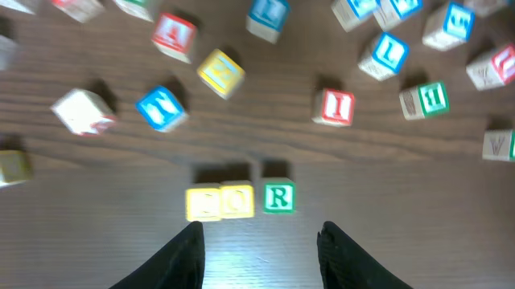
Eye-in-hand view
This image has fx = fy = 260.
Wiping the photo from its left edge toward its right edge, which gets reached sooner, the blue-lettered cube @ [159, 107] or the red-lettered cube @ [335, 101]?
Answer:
the blue-lettered cube
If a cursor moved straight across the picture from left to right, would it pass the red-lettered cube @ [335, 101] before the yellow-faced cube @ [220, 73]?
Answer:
no
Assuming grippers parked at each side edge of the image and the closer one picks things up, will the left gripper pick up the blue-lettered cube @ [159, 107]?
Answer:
yes
